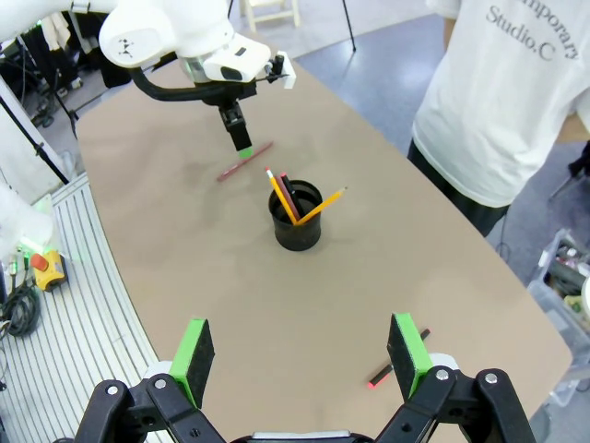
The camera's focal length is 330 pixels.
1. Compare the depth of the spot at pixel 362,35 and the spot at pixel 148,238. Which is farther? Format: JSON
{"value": "spot at pixel 362,35"}
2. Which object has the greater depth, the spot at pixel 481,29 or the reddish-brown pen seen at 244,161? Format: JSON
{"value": "reddish-brown pen seen at 244,161"}
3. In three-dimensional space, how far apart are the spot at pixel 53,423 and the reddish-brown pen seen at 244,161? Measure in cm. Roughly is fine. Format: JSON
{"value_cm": 78}
